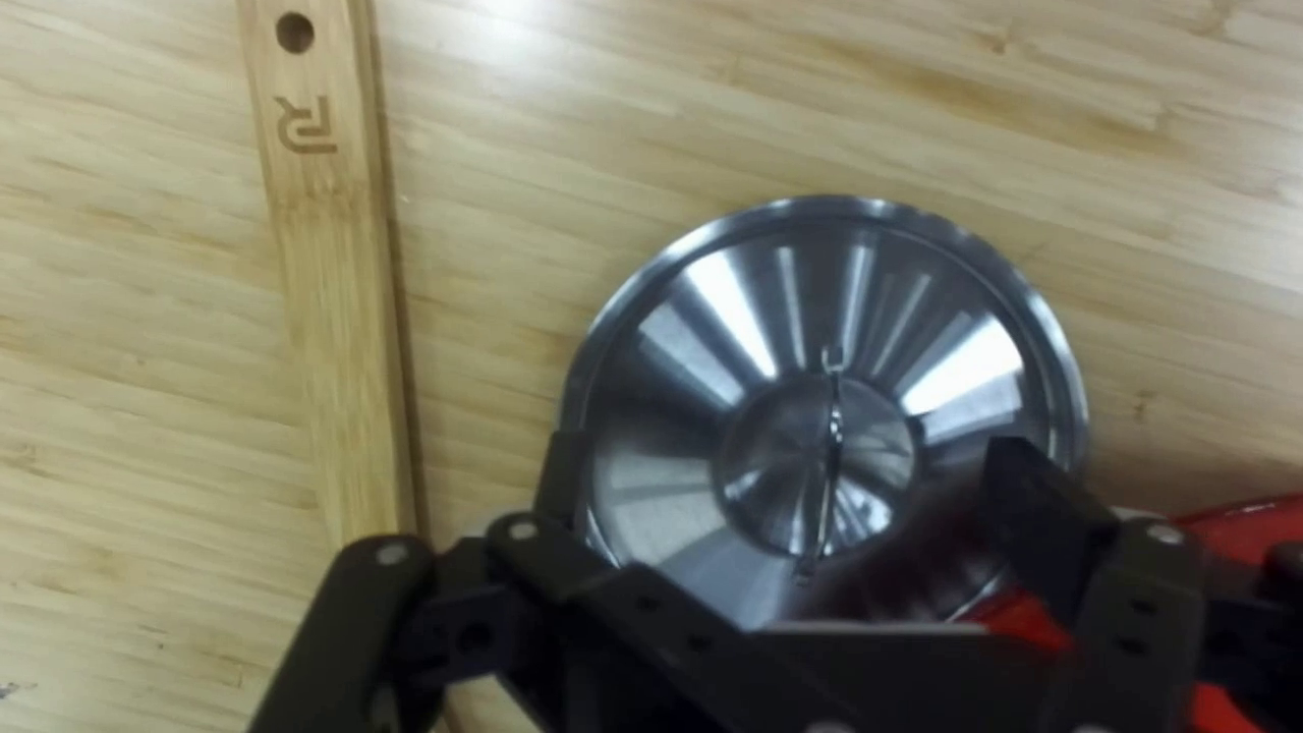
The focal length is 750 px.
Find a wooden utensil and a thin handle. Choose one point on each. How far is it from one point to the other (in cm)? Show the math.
Wooden utensil: at (331, 275), depth ~ 15.9 cm
Thin handle: at (835, 435), depth ~ 16.4 cm
Difference across the image ~ 11.4 cm
Depth difference = 16.4 - 15.9 = 0.5 cm
Straight-line distance = sqrt(difference across the image**2 + depth difference**2) = sqrt(11.4**2 + 0.5**2) = 11.4 cm
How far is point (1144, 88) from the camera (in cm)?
15.2
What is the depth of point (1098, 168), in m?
0.156
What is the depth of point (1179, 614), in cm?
9.0
